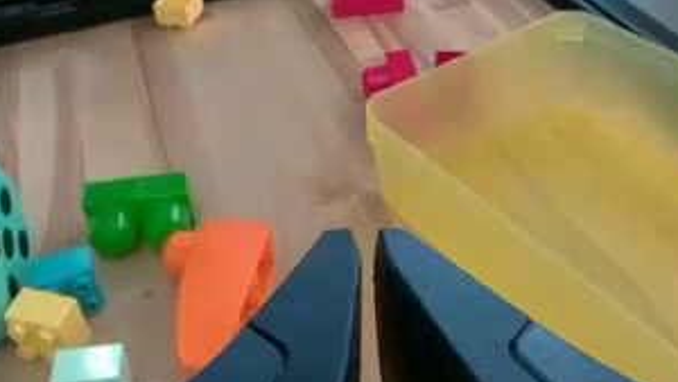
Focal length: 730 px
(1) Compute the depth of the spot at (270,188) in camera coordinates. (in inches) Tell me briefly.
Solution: 18.7 inches or so.
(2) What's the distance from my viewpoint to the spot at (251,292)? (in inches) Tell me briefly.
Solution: I'd say 14.9 inches.
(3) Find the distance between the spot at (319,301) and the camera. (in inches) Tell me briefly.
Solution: Approximately 3.2 inches.
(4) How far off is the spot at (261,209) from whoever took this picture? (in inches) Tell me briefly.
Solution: The camera is 18.1 inches from the spot at (261,209).
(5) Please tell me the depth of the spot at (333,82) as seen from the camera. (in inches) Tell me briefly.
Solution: Somewhere near 22.1 inches.
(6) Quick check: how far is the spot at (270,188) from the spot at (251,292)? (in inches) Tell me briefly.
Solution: About 4.3 inches.
